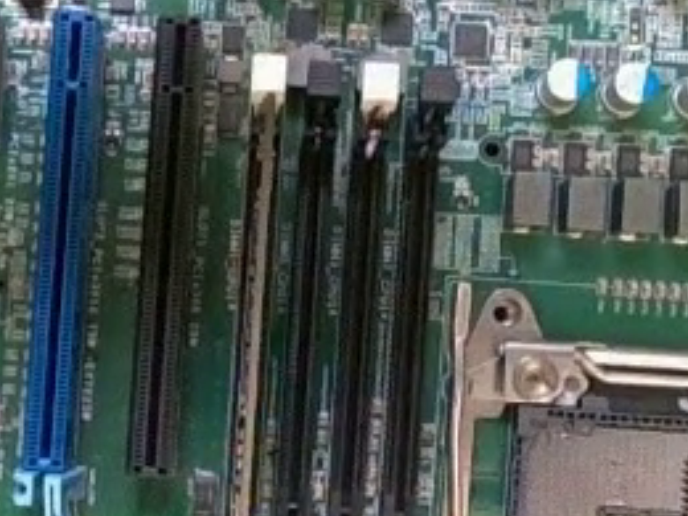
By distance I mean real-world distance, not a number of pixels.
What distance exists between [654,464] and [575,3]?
0.302 feet

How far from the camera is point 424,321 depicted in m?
0.209

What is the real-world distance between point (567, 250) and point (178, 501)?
0.300 feet

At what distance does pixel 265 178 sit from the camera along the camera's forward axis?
0.203 meters

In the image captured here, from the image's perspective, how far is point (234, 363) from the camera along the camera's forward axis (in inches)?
8.11

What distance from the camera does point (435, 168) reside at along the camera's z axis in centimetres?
21.1

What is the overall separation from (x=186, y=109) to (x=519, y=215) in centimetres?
6.8

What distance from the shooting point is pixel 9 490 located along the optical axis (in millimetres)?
199

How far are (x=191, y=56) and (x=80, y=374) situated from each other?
0.217 ft

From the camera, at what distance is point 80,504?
201mm

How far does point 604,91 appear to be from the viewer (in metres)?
0.218

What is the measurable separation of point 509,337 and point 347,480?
0.042m

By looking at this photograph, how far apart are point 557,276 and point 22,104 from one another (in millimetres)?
113

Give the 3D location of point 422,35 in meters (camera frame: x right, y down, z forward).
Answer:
(0.015, -0.044, 0.219)

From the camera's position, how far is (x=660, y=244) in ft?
0.717

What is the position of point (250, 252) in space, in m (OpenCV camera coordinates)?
(-0.019, -0.001, 0.207)

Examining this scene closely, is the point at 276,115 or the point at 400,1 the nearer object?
the point at 276,115

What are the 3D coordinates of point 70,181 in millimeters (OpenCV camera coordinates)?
(-53, -15, 201)

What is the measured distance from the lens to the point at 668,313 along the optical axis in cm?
21.7
